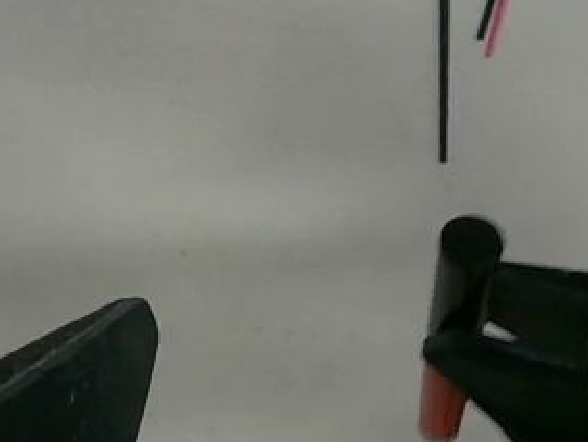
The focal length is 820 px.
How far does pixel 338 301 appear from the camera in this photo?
434 mm

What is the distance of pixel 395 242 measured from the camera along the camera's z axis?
0.455m

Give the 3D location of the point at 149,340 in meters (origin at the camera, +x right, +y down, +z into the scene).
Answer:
(-0.027, 0.022, 0.157)

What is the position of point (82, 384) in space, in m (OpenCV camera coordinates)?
(-0.030, 0.024, 0.123)

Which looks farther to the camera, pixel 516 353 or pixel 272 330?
pixel 272 330

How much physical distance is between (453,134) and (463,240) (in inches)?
12.89

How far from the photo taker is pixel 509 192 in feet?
1.699

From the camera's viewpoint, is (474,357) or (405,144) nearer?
(474,357)

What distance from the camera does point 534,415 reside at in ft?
0.567

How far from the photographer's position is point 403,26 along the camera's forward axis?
1.434ft

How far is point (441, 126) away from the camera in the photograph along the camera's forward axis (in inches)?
18.31

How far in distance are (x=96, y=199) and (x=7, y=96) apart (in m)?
0.052

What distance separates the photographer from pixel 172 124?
35.8 cm

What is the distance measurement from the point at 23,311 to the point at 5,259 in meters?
0.022

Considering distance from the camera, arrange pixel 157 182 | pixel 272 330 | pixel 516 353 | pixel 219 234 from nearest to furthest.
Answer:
pixel 516 353
pixel 157 182
pixel 219 234
pixel 272 330

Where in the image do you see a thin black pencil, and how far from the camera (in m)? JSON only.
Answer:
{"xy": [445, 13], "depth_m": 0.452}

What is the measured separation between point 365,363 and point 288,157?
0.428 feet

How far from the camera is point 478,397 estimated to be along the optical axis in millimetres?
178
